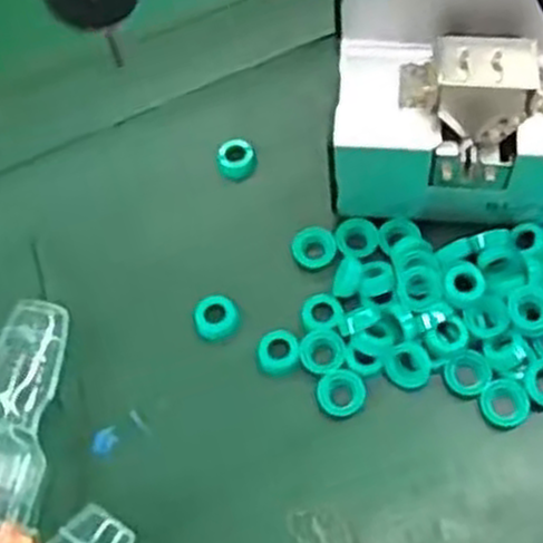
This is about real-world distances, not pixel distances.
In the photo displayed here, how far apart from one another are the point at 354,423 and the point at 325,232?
0.332 ft

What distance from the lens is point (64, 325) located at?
43.8 centimetres

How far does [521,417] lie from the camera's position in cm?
40.8

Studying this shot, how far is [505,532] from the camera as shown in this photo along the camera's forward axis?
390 millimetres

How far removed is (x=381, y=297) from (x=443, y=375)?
0.160 ft

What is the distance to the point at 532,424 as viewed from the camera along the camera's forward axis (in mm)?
407

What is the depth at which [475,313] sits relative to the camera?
419mm

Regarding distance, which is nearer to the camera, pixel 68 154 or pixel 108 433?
pixel 108 433

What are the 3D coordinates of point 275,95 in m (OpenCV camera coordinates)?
(0.003, -0.101, 0.495)

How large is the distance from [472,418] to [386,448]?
43 mm

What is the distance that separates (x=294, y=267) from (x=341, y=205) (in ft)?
0.133

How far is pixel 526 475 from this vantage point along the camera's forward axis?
0.399 m

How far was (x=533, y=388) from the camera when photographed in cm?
41.1

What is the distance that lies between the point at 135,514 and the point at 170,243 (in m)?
0.141

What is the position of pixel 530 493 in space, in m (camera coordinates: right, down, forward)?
(0.118, 0.101, 0.396)

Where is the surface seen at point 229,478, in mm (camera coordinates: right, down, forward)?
(-19, 94, 410)

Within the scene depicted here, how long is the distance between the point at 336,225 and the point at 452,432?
0.403 ft

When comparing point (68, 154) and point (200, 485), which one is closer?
point (200, 485)

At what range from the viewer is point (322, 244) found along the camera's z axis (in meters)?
0.455

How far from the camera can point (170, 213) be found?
18.92 inches
